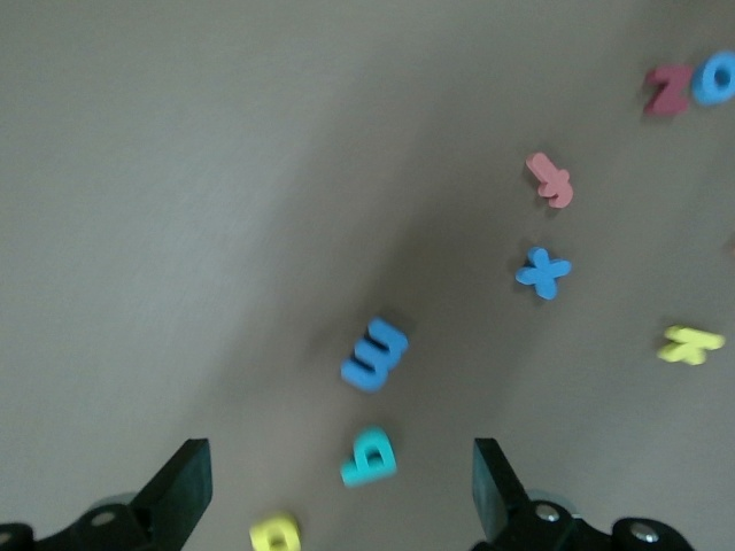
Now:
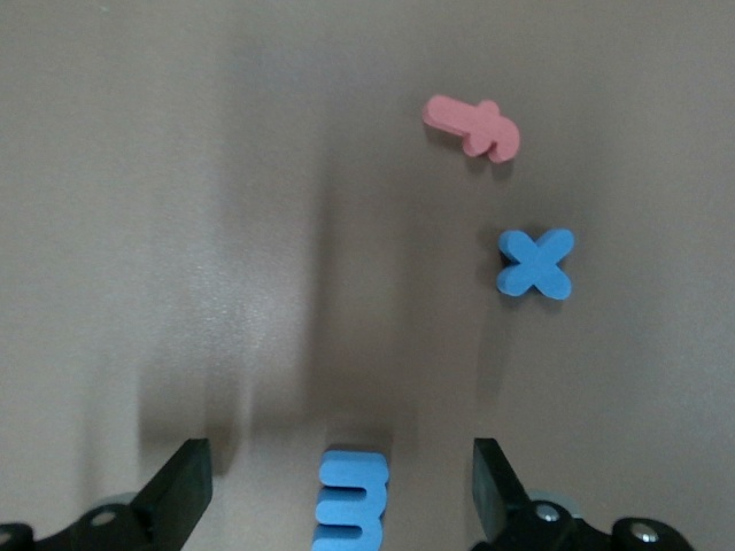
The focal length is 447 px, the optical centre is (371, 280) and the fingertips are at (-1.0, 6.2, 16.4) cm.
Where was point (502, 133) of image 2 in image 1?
[563, 191]
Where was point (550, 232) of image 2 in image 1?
[560, 259]
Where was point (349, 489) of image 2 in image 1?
[379, 345]
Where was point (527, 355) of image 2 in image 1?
[511, 321]
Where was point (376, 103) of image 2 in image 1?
[506, 137]
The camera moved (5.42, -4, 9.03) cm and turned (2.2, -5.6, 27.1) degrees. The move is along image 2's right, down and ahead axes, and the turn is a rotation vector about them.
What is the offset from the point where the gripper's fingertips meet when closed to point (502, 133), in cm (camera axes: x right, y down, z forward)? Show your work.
In image 1: (563, 191)
Lens distortion: small
With the camera's turn undone = (563, 191) rotated by (-2.2, 5.6, -27.1) degrees = (552, 115)
Parallax in x = 552 - 502 = 50 px
Pixels from centre = 552 - 371 = 181 px
Depth = (focal length × move right - pixels from centre × move ahead) / parallax = (447 × 5.42 - 181 × 9.03) / 50 = (2422.74 - 1634.43) / 50 = 788.31 / 50 = 15.8 cm
Right of the camera = (x - centre x) × depth / focal length = (502 - 371) × 15.8 / 447 = 4.6 cm
Down from the camera = (y - centre y) × depth / focal length = (133 - 280) × 15.8 / 447 = -5.2 cm
From the fingertips = (right, down, depth) - fingertips = (4.6, -5.2, 15.8) - (-1.0, 6.2, 16.4) = (5.6, -11.4, -0.6) cm
Between the fingers? no
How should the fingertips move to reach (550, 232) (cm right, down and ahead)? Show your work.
In image 1: (560, 259)
Lens distortion: small
With the camera's turn undone = (560, 259) rotated by (-2.2, 5.6, -27.1) degrees = (583, 177)
Parallax in y = 177 - 232 = -55 px
Pixels from centre = 177 - 280 = -103 px
Depth = (focal length × move down - pixels from centre × move ahead) / parallax = (447 × (-4) - (-103) × 9.03) / (-55) = (-1788 - (-930.09)) / (-55) = -857.91 / (-55) = 15.6 cm
Right of the camera = (x - centre x) × depth / focal length = (550 - 371) × 15.6 / 447 = 6.2 cm
Down from the camera = (y - centre y) × depth / focal length = (232 - 280) × 15.6 / 447 = -1.7 cm
From the fingertips = (right, down, depth) - fingertips = (6.2, -1.7, 15.6) - (-1.0, 6.2, 16.4) = (7.2, -7.9, -0.8) cm
Between the fingers? no
